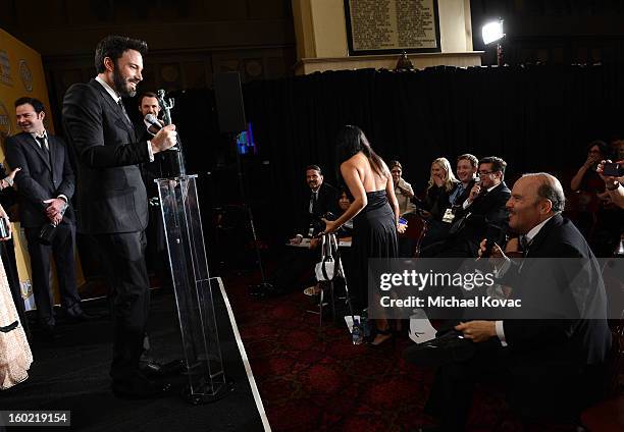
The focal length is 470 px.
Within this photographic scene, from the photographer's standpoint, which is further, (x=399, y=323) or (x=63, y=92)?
(x=63, y=92)

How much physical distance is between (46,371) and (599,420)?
270 centimetres

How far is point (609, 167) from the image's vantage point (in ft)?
8.41

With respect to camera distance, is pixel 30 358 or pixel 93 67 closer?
pixel 30 358

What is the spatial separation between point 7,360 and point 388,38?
5783 mm

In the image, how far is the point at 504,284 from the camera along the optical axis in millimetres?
2416

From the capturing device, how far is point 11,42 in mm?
4398

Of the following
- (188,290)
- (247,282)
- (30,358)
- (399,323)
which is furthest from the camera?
(247,282)

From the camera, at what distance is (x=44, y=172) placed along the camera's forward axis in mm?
3461

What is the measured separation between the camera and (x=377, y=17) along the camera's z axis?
6.35m

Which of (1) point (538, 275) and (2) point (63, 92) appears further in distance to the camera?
(2) point (63, 92)

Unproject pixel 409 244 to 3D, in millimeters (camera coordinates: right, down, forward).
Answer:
(851, 245, 4066)

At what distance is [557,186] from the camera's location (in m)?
1.89

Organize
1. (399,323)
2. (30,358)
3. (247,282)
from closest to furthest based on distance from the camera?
1. (30,358)
2. (399,323)
3. (247,282)

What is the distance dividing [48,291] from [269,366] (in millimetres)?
1686

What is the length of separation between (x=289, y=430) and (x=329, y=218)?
2142 mm

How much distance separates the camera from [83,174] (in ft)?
6.93

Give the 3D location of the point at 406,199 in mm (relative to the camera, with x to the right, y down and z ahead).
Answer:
(1032, -184, 5094)

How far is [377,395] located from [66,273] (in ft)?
8.31

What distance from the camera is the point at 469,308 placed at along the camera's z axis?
2.47 meters

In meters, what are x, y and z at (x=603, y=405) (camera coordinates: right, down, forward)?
(0.94, 0.61, 1.50)

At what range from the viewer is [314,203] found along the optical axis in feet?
15.0

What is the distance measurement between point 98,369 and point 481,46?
7.61 m
